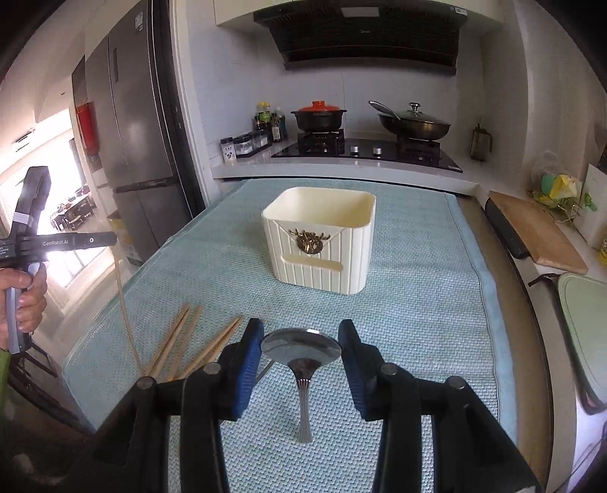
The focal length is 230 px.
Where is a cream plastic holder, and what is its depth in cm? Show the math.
Position in the image: (319, 231)
Edge pixels: (265, 234), (371, 244)
Apparent size = sqrt((371 - 265)^2 + (244 - 234)^2) = 106 px
Actual size ≈ 15.6 cm
Distance from the camera = focal length * actual size / apparent size = 230 * 15.6 / 106 = 33.8 cm
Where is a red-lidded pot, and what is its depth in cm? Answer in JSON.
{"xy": [321, 117], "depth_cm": 84.9}
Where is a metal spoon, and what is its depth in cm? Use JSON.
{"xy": [302, 350], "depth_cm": 11.3}
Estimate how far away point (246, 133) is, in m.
1.067
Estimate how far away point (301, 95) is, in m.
1.071
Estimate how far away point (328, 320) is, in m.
0.332
